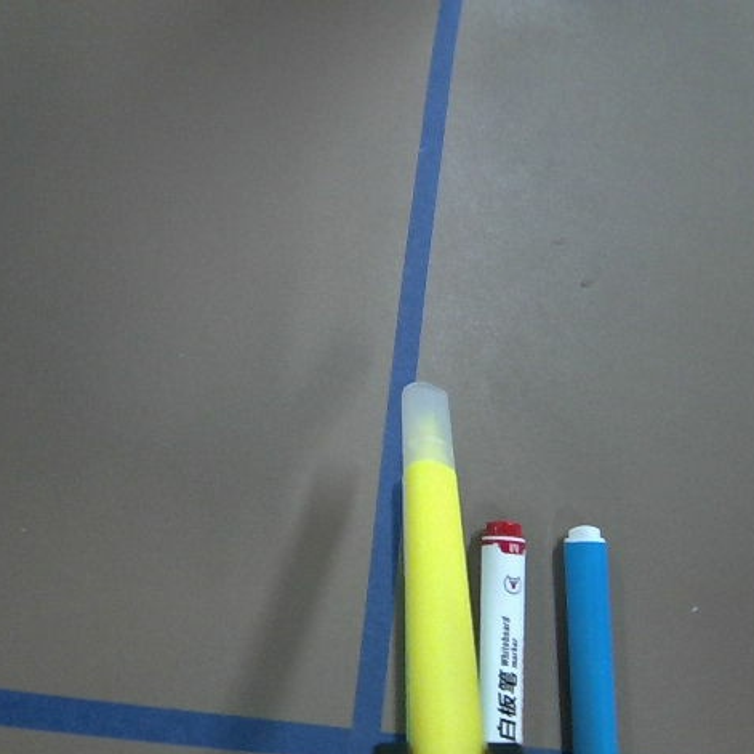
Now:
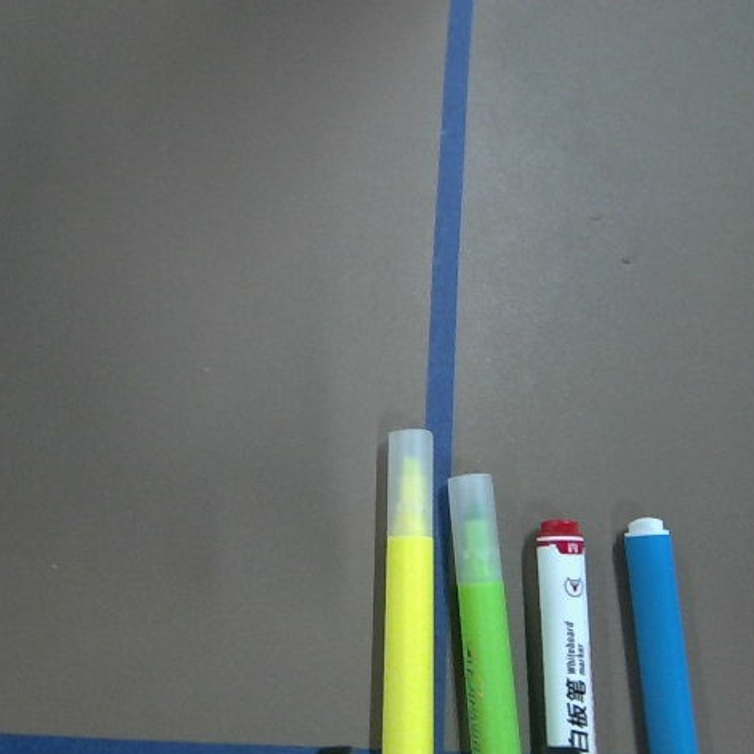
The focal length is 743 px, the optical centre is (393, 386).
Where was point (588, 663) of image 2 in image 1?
[521, 657]
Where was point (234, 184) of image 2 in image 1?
[219, 182]
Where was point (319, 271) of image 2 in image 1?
[294, 271]
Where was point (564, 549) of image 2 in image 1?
[506, 549]
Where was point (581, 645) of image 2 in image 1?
[516, 640]
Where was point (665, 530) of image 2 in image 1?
[601, 538]
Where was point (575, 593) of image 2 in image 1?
[513, 590]
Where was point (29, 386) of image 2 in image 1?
[7, 359]
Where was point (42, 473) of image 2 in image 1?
[13, 442]
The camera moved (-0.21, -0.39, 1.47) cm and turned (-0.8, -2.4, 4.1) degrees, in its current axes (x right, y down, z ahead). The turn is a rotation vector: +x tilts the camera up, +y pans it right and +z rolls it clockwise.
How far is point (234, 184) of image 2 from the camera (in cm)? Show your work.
Match in image 1: (219, 182)
Lens distortion: small
Without the rotation = (219, 182) rotated by (0.8, 2.4, -4.1) degrees = (237, 185)
Disparity in x = 237 - 234 = 3 px, too small to triangulate
Depth by eye ≈ 27.3 cm
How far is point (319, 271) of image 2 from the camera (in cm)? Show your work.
Match in image 1: (294, 271)
Lens distortion: small
Without the rotation = (294, 271) rotated by (0.8, 2.4, -4.1) degrees = (317, 267)
Disparity in y = 267 - 271 = -4 px, too small to triangulate
Depth by eye ≈ 27.0 cm
